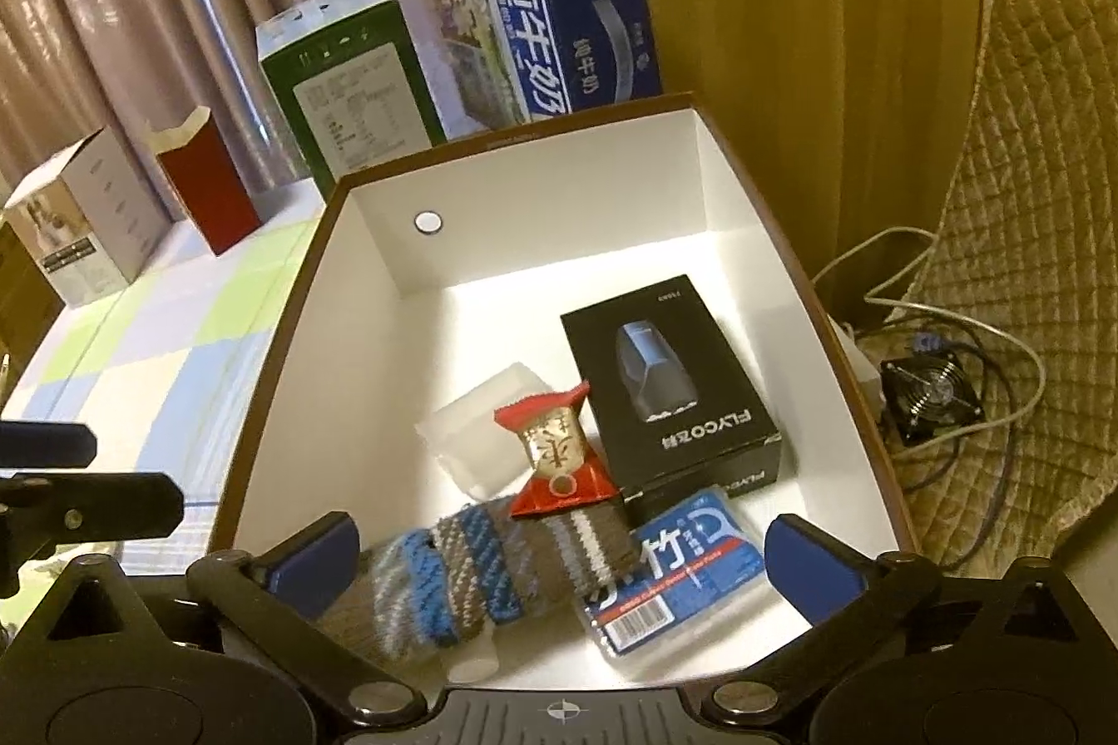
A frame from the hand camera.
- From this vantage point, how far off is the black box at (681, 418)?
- 28.9cm.
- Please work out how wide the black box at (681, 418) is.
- 7.6cm.
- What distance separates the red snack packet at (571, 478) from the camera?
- 28.1cm.
